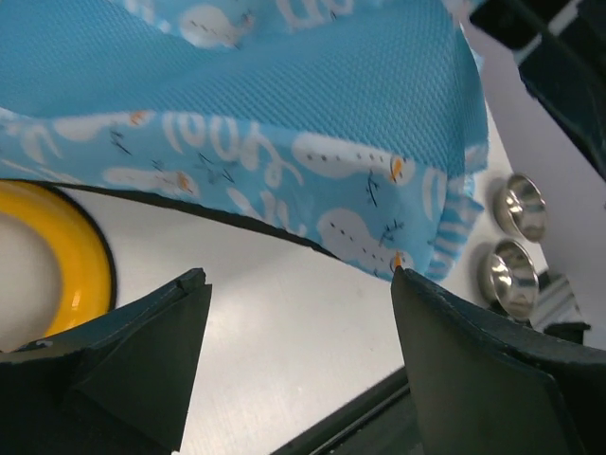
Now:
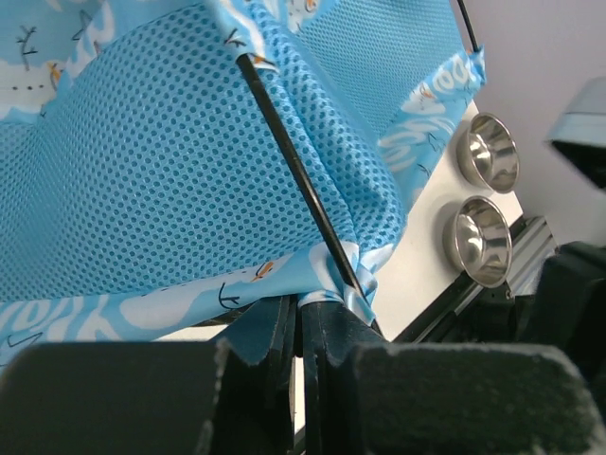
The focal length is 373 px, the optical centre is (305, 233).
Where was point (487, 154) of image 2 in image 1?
[518, 209]
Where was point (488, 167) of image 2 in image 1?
[519, 220]
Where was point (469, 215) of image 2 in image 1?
[500, 256]
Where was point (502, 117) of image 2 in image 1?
[532, 181]
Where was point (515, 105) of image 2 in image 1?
[545, 172]
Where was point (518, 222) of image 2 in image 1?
[543, 276]
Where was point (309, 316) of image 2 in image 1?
on the gripper
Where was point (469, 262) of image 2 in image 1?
[498, 296]
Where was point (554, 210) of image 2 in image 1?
[576, 269]
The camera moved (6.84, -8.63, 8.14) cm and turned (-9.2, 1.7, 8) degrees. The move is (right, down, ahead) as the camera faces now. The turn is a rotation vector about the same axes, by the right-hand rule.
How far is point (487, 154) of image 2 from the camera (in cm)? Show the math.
In image 1: (518, 209)
Lens distortion: small
With the camera's turn undone = (518, 209) rotated by (9.2, -1.7, -8) degrees = (500, 119)
Parallax in y = 119 − 154 = -35 px
Pixels from centre = 119 − 233 = -114 px
Depth = (focal length × move down − pixels from centre × move ahead) / parallax = (373 × (-8.63) − (-114) × 8.14) / (-35) = (-3218.99 − (-927.96)) / (-35) = -2291.03 / (-35) = 65.5 cm
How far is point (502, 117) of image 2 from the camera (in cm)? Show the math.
In image 1: (532, 181)
Lens distortion: small
With the camera's turn undone = (532, 181) rotated by (9.2, -1.7, -8) degrees = (513, 88)
Parallax in y = 88 − 117 = -29 px
Pixels from centre = 88 − 233 = -145 px
Depth = (focal length × move down − pixels from centre × move ahead) / parallax = (373 × (-8.63) − (-145) × 8.14) / (-29) = (-3218.99 − (-1180.3)) / (-29) = -2038.69 / (-29) = 70.3 cm
